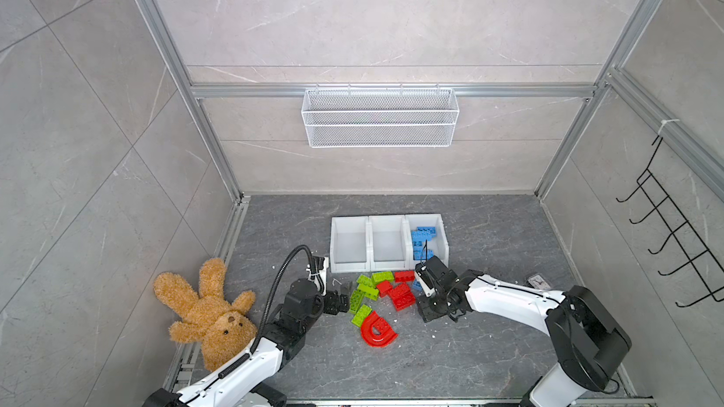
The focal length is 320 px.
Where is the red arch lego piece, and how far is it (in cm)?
(376, 331), 88.8 cm
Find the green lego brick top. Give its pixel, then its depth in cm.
(377, 277), 96.8 cm
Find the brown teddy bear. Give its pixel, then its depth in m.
(224, 328), 0.796 m
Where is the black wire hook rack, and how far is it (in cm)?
(680, 228), 69.2 cm
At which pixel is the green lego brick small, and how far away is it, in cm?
(358, 319), 90.3 cm
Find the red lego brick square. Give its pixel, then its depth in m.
(384, 287), 0.952 m
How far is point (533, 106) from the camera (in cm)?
99.9
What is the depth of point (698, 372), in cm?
66.7
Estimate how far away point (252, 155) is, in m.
1.132
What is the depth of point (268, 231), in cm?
111.8
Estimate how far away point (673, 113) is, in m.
0.728
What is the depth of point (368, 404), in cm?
78.4
